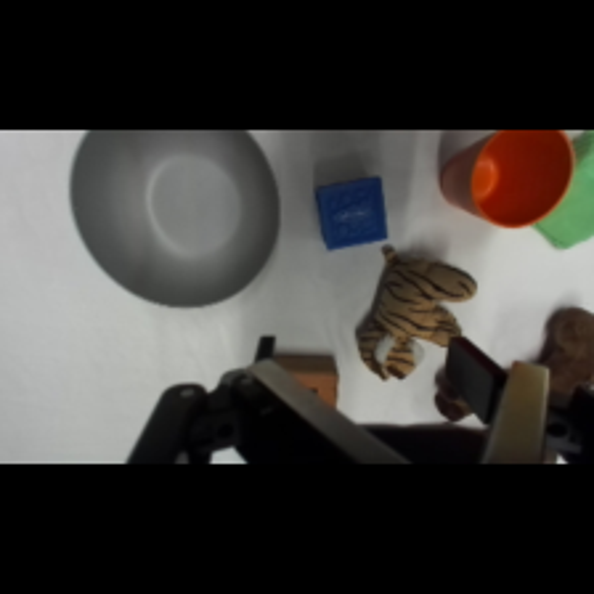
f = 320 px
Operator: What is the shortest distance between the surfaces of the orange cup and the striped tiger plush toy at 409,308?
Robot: 4.6cm.
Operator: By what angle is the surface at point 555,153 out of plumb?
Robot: 1 deg.
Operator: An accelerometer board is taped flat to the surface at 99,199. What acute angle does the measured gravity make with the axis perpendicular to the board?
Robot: 67 deg.
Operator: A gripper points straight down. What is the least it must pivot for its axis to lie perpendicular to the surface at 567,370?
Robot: 40 deg.
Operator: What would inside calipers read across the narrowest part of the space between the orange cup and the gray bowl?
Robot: 15.7cm.
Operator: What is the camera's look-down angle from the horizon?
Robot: 73 deg.
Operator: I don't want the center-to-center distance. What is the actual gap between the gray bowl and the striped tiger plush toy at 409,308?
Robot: 11.8cm.
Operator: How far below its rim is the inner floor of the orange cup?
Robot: 8.0cm.
